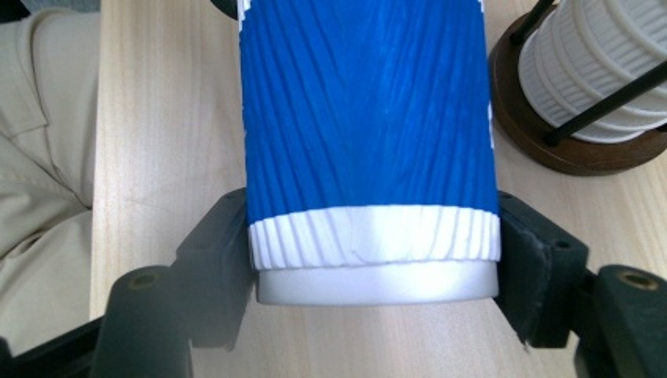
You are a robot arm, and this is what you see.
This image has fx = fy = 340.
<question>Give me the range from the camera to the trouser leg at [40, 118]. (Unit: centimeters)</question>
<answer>28.2 cm</answer>
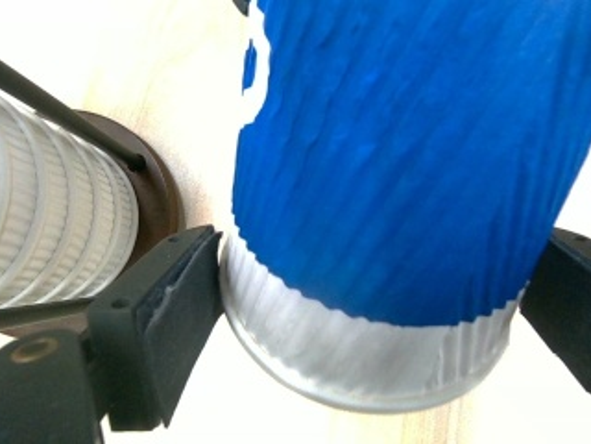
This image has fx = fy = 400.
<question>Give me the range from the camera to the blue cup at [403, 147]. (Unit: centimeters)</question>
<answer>5.7 cm</answer>
